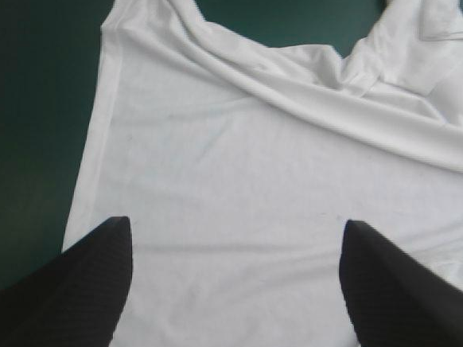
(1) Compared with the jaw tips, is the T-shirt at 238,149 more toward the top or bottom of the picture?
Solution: Top.
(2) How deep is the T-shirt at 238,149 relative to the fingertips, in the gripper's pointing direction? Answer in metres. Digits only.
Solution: 0.281
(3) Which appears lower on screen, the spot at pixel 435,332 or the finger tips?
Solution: The spot at pixel 435,332.
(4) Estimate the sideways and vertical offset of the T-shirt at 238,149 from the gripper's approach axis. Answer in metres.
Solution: 0.003 right; 0.079 down
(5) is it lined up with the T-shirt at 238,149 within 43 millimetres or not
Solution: No.
